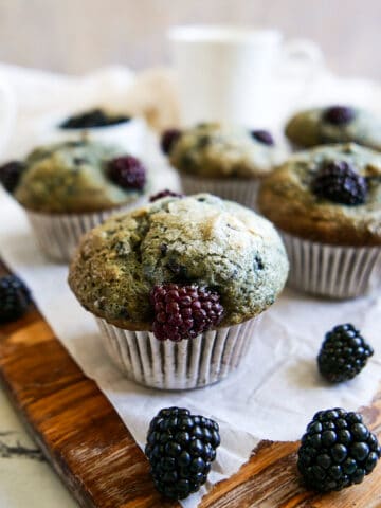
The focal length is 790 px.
From the viewpoint of this photo, the muffin near (179, 287) is 28.2 centimeters away.
The blackberry near (181, 451) appears at a camera distance of 26.1 centimeters.
The white paper muffin liner near (179, 355) is at a depth of 30.7 centimeters.
Of the two, point (38, 366) and point (58, 258), the one nearest the camera is point (38, 366).
Point (260, 398) is at a depth of 30.8 centimeters.
